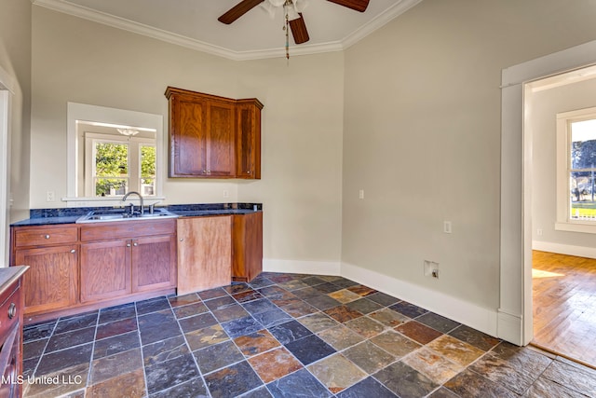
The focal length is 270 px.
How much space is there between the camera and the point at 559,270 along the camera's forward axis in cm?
383

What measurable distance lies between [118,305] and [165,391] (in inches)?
63.2

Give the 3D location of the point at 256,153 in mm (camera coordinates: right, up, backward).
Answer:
(-577, 636, -3738)

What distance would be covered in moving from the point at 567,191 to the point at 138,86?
7.04 meters

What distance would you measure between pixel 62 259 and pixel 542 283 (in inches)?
209

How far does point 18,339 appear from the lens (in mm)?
1136

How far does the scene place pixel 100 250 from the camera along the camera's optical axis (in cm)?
264

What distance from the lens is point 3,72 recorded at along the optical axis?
6.77ft

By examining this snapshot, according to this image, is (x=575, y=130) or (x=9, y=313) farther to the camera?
(x=575, y=130)

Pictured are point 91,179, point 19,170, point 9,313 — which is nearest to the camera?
point 9,313

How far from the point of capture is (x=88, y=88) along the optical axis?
3014 mm

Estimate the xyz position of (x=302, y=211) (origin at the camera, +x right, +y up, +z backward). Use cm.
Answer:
(6, -17, -384)

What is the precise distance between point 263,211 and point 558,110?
18.0ft

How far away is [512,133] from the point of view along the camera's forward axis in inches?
82.4

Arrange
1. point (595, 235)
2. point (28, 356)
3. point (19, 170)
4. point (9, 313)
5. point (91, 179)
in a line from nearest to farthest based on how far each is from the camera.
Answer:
1. point (9, 313)
2. point (28, 356)
3. point (19, 170)
4. point (91, 179)
5. point (595, 235)

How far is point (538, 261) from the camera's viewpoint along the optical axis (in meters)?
4.39

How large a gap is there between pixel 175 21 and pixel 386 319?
400 cm

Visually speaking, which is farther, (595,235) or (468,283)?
(595,235)

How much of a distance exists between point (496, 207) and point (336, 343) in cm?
171

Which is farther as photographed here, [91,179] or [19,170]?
[91,179]

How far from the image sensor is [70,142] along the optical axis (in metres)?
2.94

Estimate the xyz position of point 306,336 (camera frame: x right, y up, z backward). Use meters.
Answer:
(0.07, -1.13, -2.21)

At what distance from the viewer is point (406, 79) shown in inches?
114
